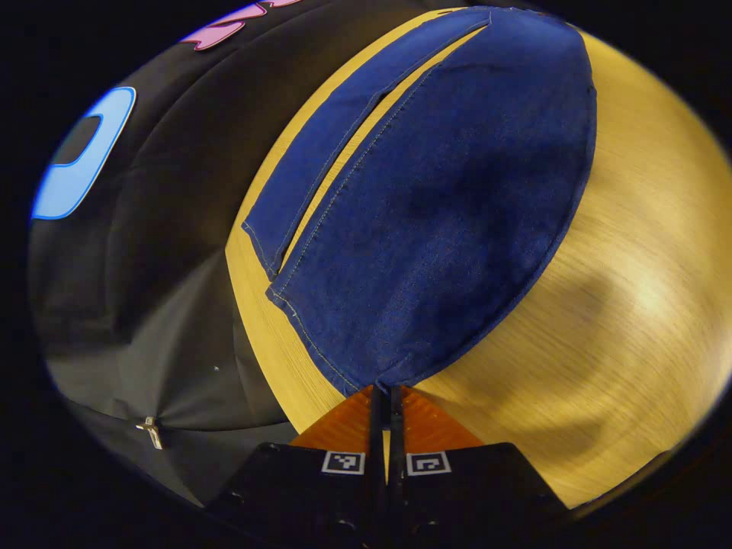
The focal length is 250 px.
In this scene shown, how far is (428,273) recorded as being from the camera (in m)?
0.145

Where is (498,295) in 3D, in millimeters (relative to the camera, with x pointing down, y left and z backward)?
(12, -68, -115)

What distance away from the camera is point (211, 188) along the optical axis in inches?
16.63

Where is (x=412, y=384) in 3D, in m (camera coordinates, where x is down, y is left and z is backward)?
(0.078, -0.027, -0.138)

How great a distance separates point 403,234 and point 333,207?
0.287 feet

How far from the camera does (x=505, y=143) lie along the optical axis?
0.118 metres

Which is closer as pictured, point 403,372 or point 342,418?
point 342,418

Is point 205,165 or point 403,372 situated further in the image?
point 205,165

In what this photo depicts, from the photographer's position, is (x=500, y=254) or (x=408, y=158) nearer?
(x=500, y=254)

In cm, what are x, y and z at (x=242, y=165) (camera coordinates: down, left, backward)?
(-26.8, 28.0, -44.3)

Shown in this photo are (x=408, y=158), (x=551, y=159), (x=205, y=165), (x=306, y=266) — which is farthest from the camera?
(x=205, y=165)

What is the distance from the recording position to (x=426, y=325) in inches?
5.53

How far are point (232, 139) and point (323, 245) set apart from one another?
400 millimetres

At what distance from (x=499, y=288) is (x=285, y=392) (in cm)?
24.5

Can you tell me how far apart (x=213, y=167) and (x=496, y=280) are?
539 mm

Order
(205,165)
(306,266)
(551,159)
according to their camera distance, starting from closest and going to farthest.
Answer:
1. (551,159)
2. (306,266)
3. (205,165)

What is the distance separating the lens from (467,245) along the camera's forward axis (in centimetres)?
13.1

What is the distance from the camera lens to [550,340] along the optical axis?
9.2cm

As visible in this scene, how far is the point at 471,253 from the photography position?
129 millimetres

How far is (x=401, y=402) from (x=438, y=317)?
5.9 cm

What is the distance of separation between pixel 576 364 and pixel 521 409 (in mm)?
41

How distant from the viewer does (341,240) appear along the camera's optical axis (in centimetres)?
21.0

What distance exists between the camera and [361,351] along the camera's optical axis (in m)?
0.170
